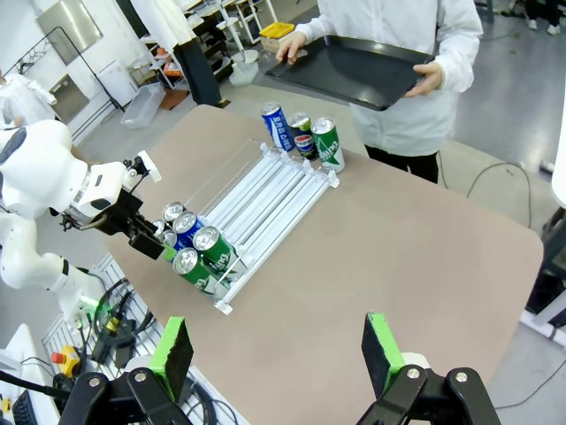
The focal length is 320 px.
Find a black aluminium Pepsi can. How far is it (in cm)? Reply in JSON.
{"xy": [299, 124], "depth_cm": 69.6}
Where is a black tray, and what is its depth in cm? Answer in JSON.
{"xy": [370, 74], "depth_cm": 60.7}
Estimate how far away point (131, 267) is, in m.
0.777
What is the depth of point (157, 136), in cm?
286.9
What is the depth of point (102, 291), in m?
0.948
